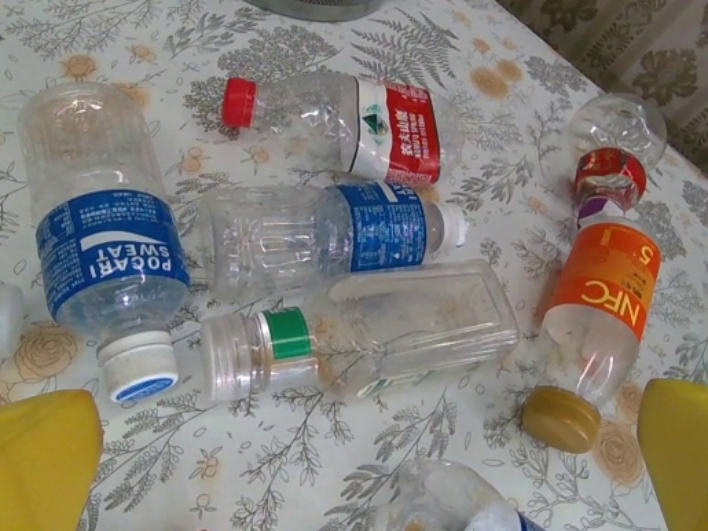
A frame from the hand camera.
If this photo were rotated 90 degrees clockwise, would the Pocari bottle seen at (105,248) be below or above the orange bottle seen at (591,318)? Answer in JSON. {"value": "above"}
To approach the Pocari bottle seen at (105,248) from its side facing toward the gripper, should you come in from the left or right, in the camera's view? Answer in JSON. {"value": "right"}
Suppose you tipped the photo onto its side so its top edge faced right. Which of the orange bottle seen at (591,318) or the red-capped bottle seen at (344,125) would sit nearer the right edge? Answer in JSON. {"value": "the red-capped bottle"}
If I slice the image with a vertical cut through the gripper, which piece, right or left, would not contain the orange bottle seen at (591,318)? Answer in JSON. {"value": "left"}
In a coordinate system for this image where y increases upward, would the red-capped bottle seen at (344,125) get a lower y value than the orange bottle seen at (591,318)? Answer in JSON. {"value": "no"}
